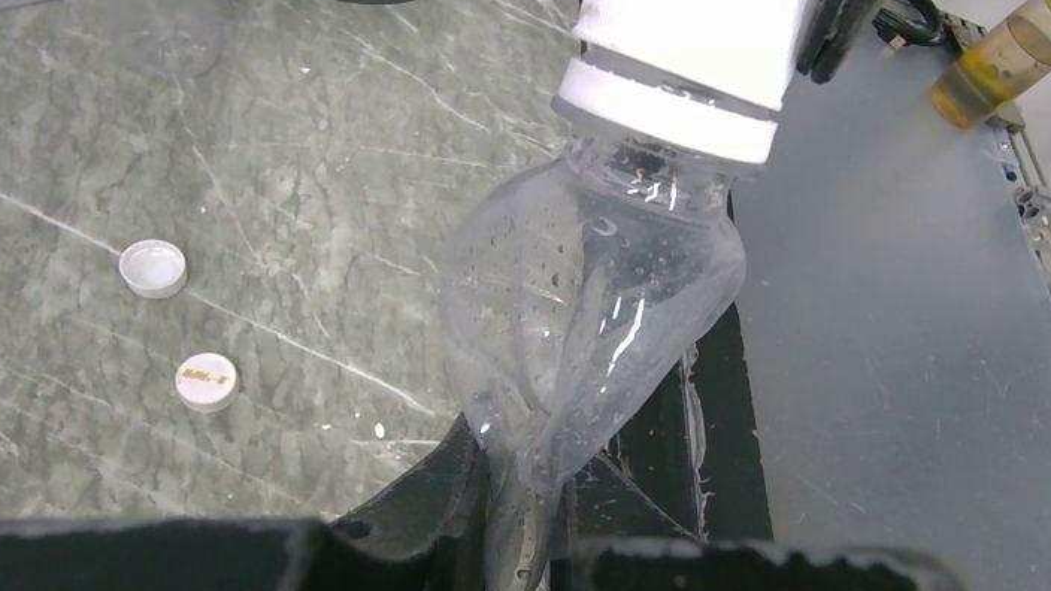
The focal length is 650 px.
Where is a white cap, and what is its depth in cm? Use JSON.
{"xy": [206, 382], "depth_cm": 33.5}
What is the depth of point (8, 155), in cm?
35.9
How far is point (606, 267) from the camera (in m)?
0.086
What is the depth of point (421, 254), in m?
0.423
